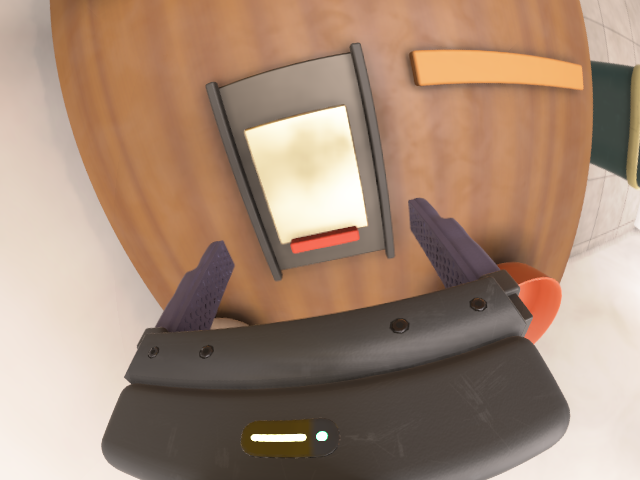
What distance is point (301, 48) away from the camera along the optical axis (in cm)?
16.6

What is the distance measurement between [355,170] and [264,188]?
0.070 m

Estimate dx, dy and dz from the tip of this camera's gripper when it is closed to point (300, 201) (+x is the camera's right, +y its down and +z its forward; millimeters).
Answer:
(-13, -27, 50)

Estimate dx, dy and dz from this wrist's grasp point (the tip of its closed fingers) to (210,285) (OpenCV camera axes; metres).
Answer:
(-0.054, 0.027, -0.026)

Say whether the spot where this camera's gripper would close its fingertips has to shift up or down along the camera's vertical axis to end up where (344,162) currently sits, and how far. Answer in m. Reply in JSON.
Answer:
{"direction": "up", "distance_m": 0.054}

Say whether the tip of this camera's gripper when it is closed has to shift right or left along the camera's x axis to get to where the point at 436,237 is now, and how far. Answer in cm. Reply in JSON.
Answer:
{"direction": "right", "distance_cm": 5.3}

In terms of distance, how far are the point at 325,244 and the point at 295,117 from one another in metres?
0.101

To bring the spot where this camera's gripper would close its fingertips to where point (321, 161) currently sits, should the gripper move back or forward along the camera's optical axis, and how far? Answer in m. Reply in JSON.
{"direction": "forward", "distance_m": 0.034}

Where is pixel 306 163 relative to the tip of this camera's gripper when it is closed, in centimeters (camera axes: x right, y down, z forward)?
(-0.7, -5.3, 3.5)

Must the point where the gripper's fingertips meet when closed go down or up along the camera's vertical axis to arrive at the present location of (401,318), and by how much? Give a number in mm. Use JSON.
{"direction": "down", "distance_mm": 22}

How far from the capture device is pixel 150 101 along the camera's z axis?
17.8 centimetres

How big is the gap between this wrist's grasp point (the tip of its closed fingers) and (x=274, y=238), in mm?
98

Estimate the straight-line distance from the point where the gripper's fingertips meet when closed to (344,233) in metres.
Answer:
0.058

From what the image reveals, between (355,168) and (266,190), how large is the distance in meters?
0.070

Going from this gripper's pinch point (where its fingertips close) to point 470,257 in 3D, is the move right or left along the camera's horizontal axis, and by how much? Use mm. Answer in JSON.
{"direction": "right", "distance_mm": 59}

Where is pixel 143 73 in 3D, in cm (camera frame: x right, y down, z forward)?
(-15.6, -14.8, 16.3)

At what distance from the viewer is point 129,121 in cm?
18.4

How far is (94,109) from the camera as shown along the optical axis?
17.2 centimetres

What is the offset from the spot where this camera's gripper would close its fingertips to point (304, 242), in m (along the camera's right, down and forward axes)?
(-0.010, 0.005, 0.057)

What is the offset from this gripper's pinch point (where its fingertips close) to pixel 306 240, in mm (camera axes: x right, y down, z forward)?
(-8, 4, 58)
